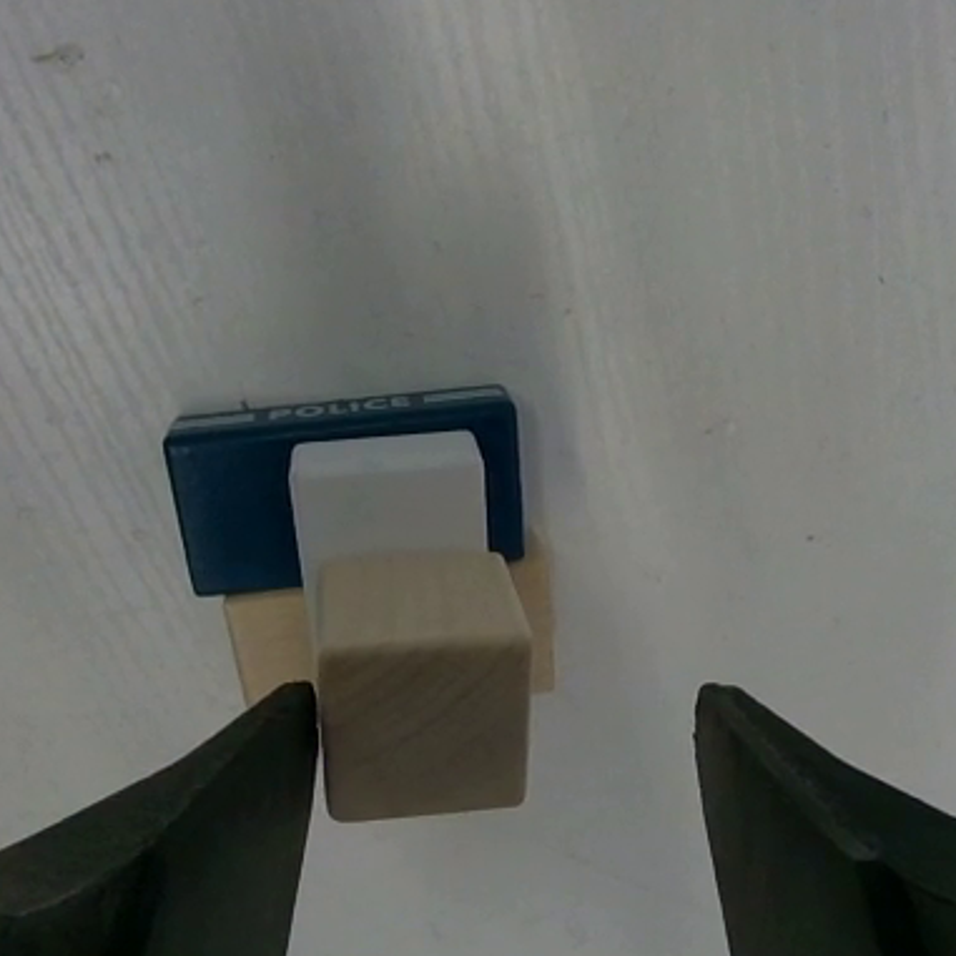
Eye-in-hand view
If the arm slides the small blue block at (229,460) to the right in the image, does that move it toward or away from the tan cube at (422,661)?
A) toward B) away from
A
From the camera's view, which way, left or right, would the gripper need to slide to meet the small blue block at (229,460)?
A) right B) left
B
